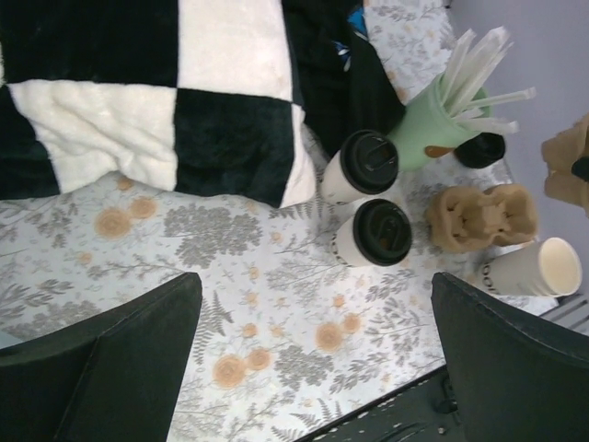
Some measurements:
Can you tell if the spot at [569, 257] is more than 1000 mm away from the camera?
no

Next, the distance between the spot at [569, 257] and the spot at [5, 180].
My estimate is 740 mm.

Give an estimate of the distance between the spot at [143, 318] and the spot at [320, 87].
Roughly 571 mm in a straight line.

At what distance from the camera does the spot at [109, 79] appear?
It's about 390 mm away.

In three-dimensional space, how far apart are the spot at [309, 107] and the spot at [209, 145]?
212 mm

